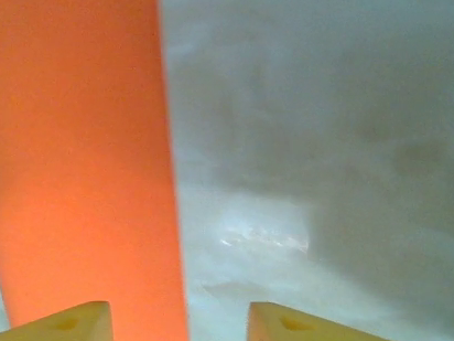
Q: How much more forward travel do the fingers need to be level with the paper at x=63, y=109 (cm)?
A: The paper at x=63, y=109: 5.9 cm.
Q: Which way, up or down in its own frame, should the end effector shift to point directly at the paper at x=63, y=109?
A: You'd move up.
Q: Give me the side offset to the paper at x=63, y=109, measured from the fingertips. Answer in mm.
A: 36 mm to the left, approximately.
